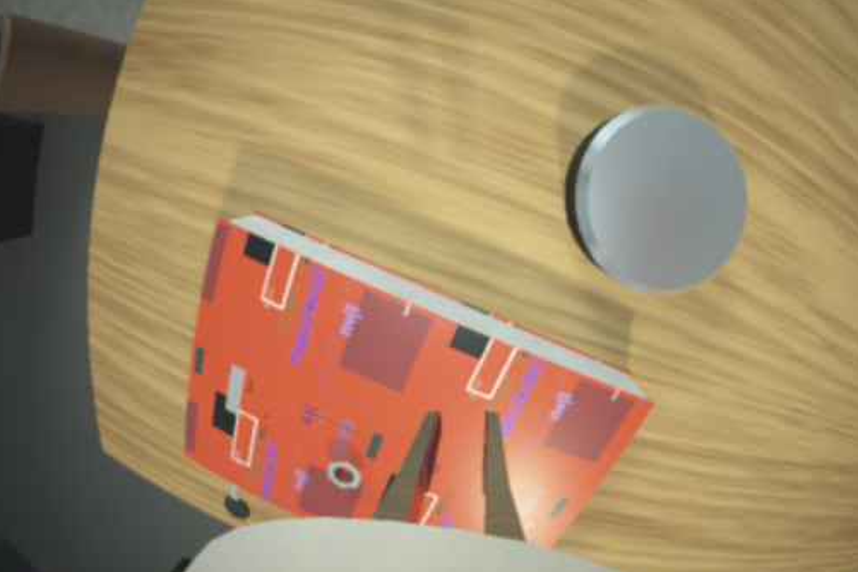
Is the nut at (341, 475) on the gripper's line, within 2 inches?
no
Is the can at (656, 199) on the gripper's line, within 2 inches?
no
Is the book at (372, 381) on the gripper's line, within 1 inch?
no
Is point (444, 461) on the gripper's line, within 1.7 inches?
no
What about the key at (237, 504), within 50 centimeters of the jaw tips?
yes
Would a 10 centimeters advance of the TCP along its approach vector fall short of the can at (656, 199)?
no
